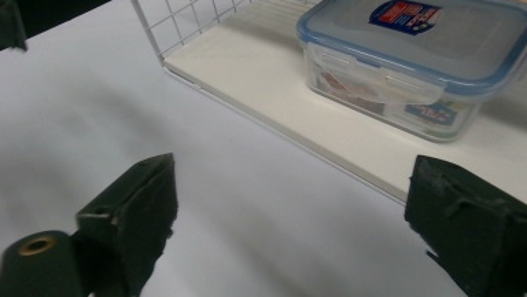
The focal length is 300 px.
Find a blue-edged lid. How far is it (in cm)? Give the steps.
Location: (450, 37)
Opposite edges: (301, 18), (525, 54)
Size in pixels = √((525 − 301)² + (54 − 18)²) = 227 px
Physical size ≈ 12.5 cm
Depth = focal length × physical size / size in pixels = 300 × 12.5 / 227 = 16.5 cm
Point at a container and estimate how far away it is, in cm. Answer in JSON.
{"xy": [415, 55], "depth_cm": 15.9}
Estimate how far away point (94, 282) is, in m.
0.063
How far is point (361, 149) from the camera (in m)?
0.191
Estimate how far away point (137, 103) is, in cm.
27.5
